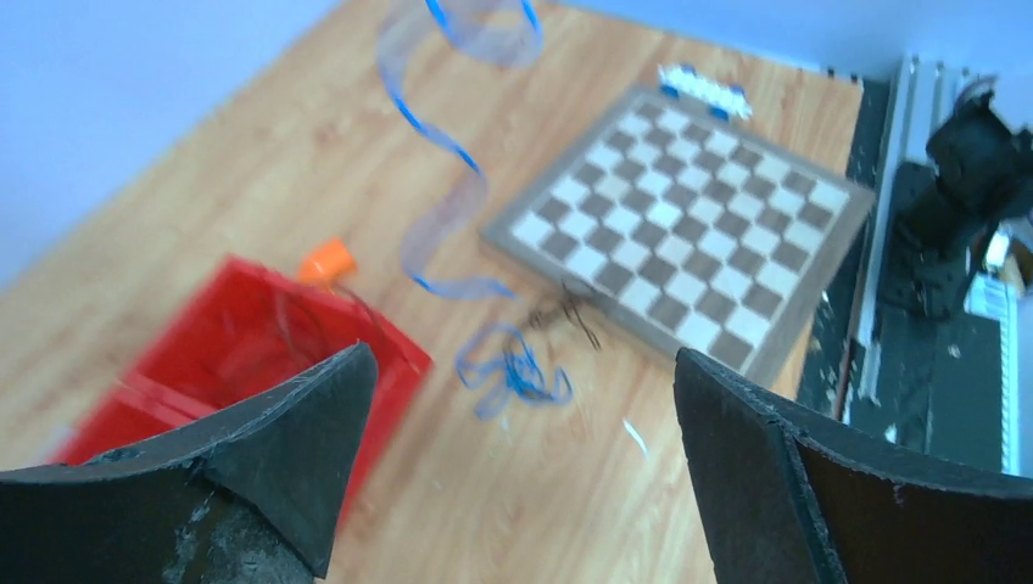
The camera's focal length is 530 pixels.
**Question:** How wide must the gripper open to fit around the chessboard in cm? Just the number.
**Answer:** 28.4

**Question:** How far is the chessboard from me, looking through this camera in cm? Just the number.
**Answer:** 51.3

